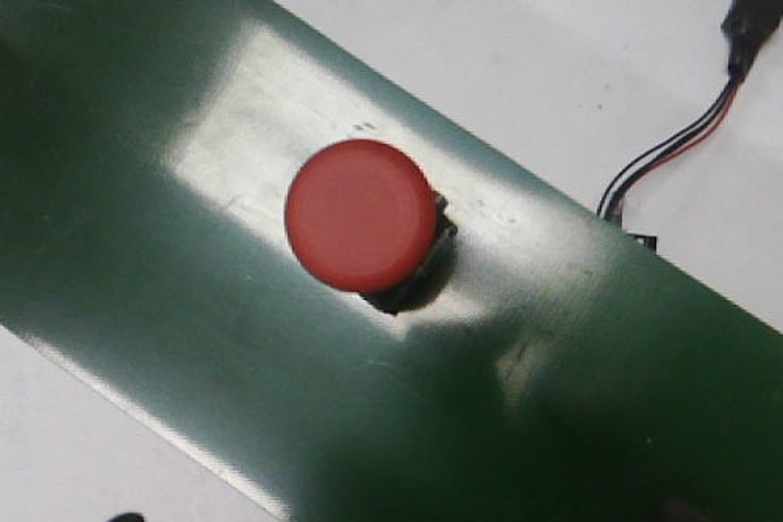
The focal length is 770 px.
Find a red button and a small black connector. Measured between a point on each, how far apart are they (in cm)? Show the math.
Red button: pixel (361, 210), depth ≈ 16.1 cm
Small black connector: pixel (750, 24), depth ≈ 30.2 cm
Offset across the image ≈ 17.6 cm
Depth offset = 30.2 - 16.1 = 14.1 cm
Straight-line distance = sqrt(offset across the image^2 + depth offset^2) = sqrt(17.6^2 + 14.1^2) = 22.6 cm
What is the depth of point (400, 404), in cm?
26.0
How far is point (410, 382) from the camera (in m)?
0.260
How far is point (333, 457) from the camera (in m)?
0.262
